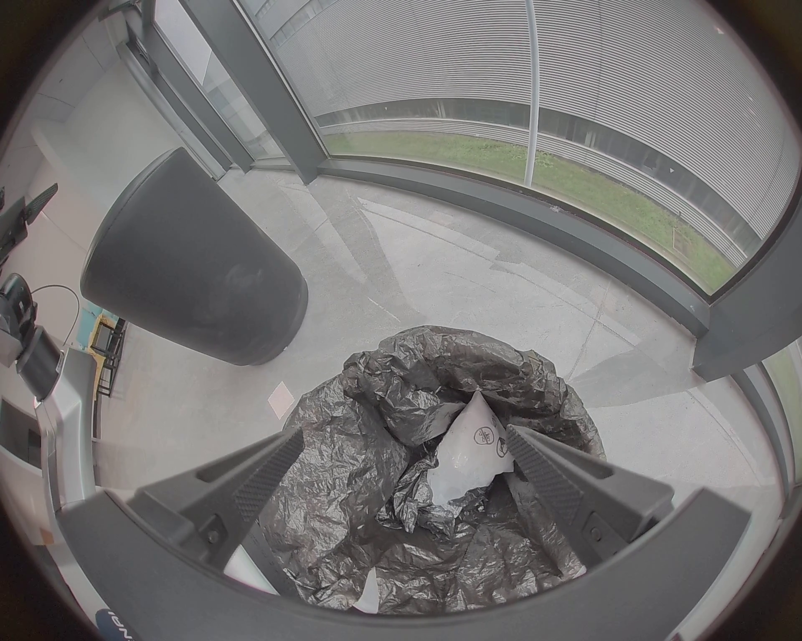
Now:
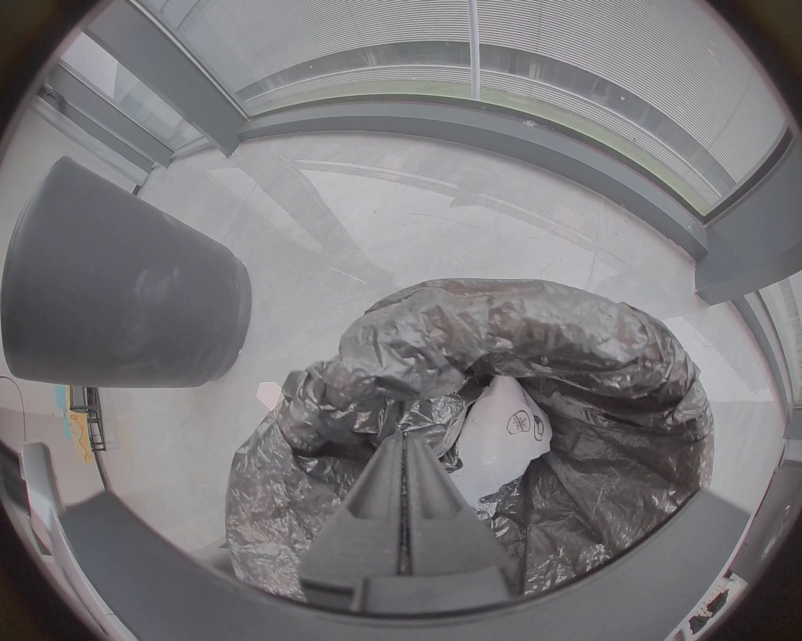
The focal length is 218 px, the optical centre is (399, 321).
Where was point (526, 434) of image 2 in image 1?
[489, 447]
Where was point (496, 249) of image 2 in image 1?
[507, 311]
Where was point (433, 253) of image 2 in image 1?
[457, 306]
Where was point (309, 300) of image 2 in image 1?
[353, 322]
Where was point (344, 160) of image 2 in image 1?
[403, 217]
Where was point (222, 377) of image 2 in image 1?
[263, 364]
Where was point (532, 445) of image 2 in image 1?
[494, 459]
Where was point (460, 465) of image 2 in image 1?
[437, 464]
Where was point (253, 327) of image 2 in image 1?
[302, 332]
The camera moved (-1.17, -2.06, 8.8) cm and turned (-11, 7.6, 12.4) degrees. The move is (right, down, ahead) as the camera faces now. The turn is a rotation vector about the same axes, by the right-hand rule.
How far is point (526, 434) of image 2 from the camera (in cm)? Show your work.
In image 1: (489, 447)
Lens distortion: too large to triangulate
Depth: about 16.0 cm
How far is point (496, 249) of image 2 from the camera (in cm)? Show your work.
In image 1: (507, 311)
Lens distortion: too large to triangulate
Depth: about 30.3 cm
